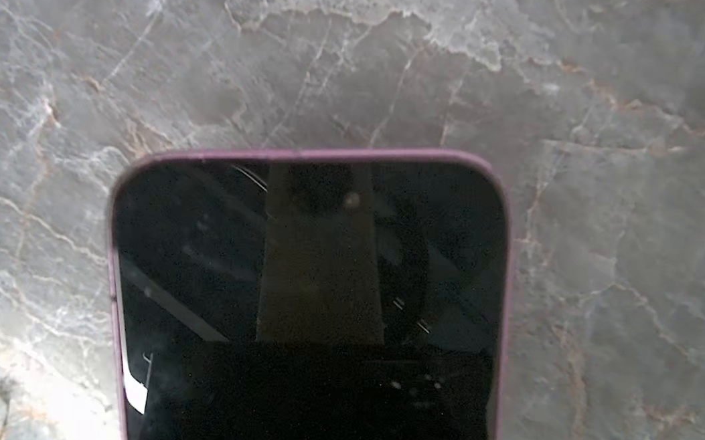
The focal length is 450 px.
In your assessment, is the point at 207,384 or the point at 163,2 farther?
the point at 163,2

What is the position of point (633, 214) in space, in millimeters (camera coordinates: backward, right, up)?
(-127, 72, 0)

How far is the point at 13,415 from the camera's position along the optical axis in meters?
0.11

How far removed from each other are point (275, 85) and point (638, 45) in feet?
0.30

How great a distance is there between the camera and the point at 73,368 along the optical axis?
112 millimetres

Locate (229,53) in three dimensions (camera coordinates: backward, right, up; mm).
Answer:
(-117, -32, 39)

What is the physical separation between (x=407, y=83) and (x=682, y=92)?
7.0cm

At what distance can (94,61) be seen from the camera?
0.372 ft

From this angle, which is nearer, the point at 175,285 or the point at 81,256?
the point at 175,285

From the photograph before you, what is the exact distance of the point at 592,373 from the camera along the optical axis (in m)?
0.13

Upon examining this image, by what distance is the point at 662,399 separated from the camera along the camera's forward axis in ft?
0.42

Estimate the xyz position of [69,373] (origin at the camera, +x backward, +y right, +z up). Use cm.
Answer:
(-11.2, -7.7, -3.9)

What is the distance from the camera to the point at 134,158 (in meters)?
0.11

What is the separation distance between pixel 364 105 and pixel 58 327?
0.321ft

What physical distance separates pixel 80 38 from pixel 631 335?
0.16 metres

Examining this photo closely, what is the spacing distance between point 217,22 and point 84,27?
0.111 ft

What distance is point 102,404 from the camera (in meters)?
0.11

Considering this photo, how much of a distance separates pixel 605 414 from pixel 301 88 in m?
0.12

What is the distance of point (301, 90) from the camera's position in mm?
119

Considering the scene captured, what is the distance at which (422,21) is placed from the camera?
4.79 inches
